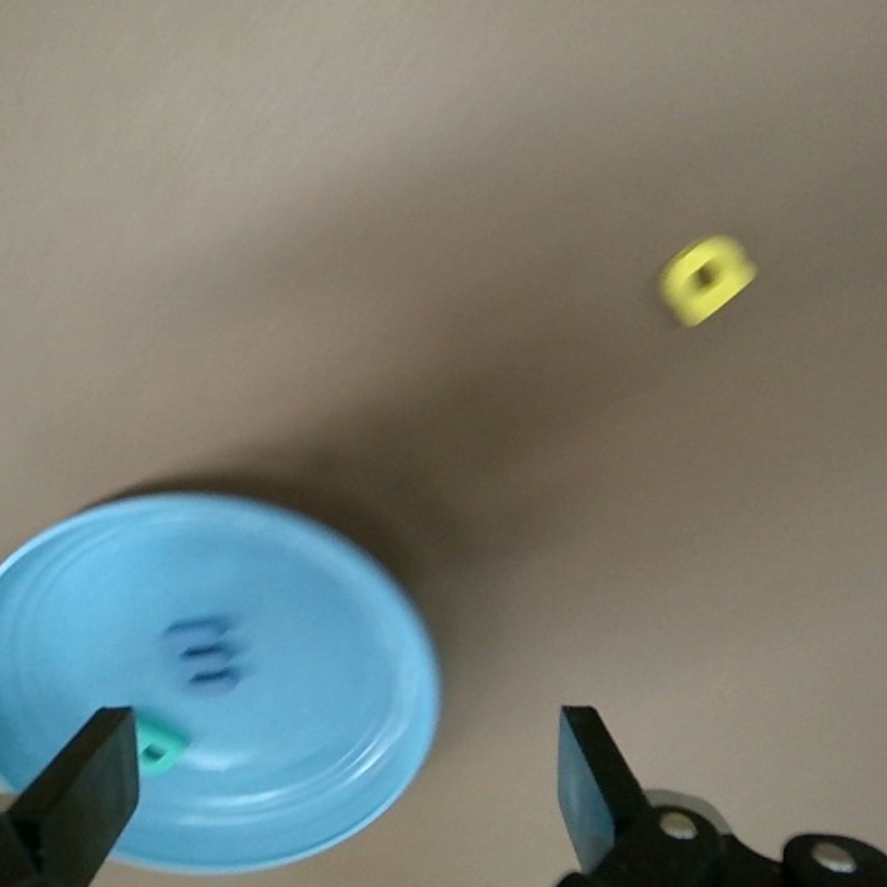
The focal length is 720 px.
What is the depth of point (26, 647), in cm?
29.4
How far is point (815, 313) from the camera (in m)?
0.27
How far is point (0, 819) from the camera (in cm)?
10.8
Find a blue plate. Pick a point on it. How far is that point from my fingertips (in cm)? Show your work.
Where the fingertips would meet: at (350, 722), depth ~ 16.4 cm
Blue plate: at (268, 656), depth ~ 30.8 cm
Ahead = object depth - fingertip depth = 30.8 - 16.4 = 14.4 cm
Right of the fingertips ~ -4.4 cm
Down from the fingertips ~ 2.6 cm
Total distance = sqrt(ahead**2 + right**2 + down**2) = sqrt(14.4**2 + (-4.4)**2 + 2.6**2) = 15.3 cm
